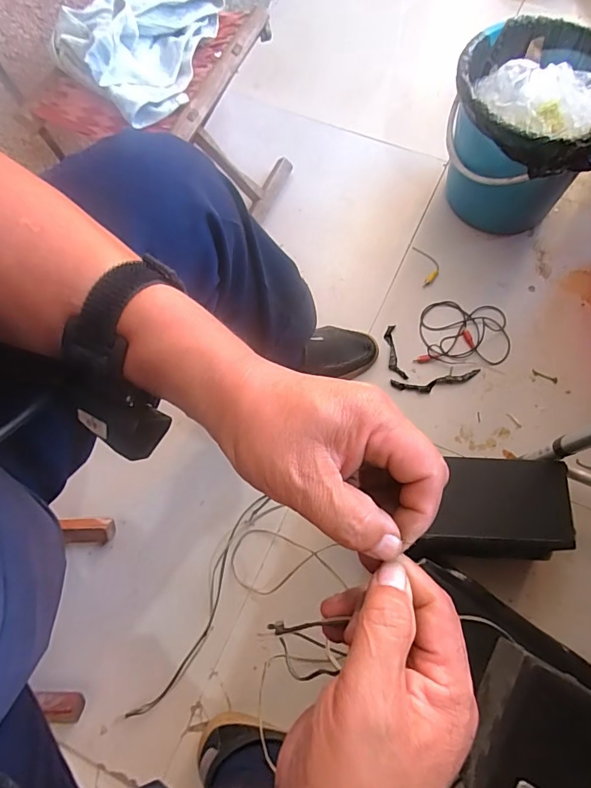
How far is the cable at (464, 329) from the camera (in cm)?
79.4
